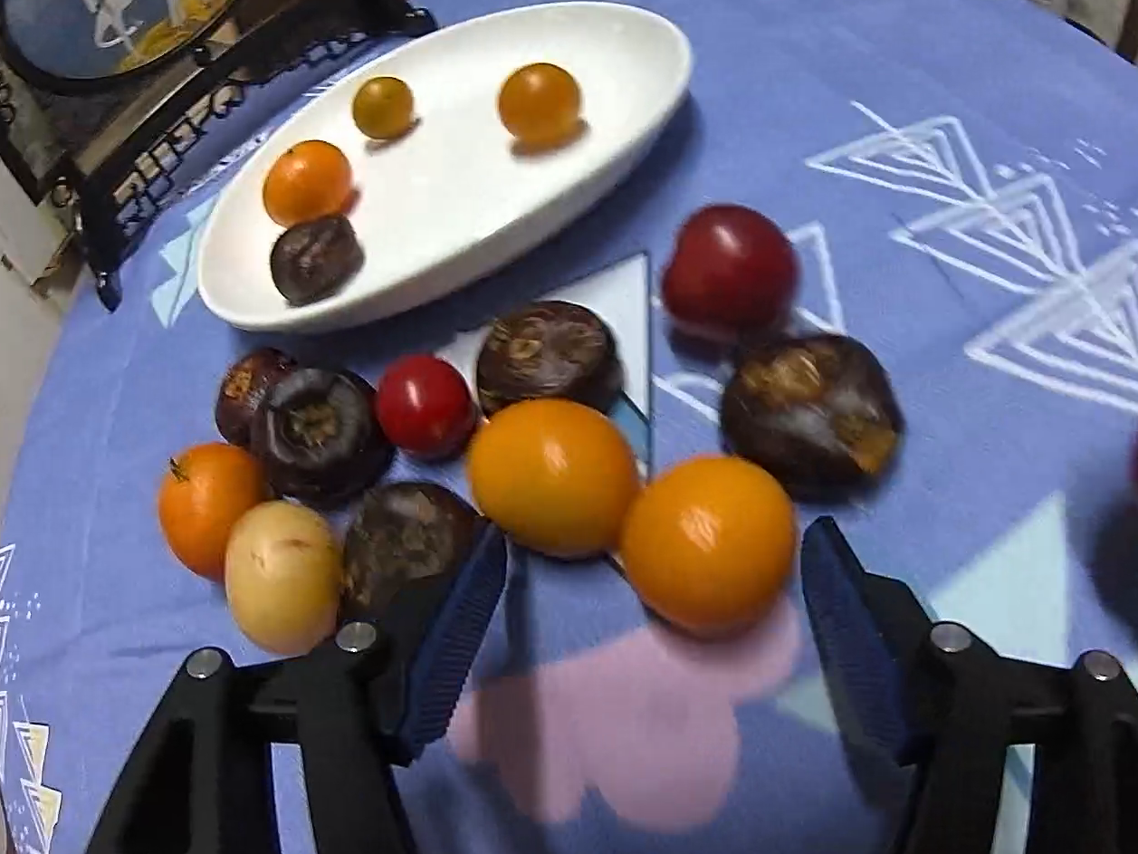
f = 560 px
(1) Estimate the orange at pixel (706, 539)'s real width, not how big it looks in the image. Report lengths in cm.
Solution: 3.5
